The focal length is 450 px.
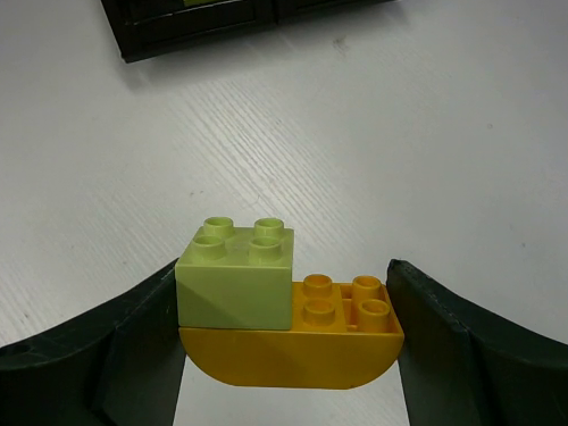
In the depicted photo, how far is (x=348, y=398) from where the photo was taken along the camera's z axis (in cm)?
29.8

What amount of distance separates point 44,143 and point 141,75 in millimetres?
91

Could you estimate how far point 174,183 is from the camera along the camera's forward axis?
13.21 inches

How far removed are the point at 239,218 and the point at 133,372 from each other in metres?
0.239

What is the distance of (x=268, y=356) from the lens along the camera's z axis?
0.127 m

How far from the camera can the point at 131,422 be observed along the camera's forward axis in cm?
9.1

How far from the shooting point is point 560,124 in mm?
361

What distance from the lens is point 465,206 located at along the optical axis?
0.339m

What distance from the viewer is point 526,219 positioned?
33.7 centimetres

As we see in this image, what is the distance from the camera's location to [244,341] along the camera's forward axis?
0.126 meters

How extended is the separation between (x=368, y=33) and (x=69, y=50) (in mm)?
249

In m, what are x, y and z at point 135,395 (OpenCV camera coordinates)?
(-0.031, 0.038, 0.094)

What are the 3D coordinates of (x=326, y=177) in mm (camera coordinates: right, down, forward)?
(33, -27, 341)

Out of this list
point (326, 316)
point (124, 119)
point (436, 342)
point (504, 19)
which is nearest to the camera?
point (436, 342)

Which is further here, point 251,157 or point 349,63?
point 349,63

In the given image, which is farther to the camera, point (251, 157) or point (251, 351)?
point (251, 157)

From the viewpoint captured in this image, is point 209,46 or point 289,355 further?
point 209,46

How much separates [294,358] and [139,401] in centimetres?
4.6

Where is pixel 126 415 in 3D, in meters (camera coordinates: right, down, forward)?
(-0.031, 0.040, 0.089)

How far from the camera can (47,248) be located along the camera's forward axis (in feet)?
1.045

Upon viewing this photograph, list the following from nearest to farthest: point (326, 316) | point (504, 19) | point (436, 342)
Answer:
point (436, 342) → point (326, 316) → point (504, 19)

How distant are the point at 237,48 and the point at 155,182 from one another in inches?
5.23

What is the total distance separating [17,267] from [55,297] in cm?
3.5
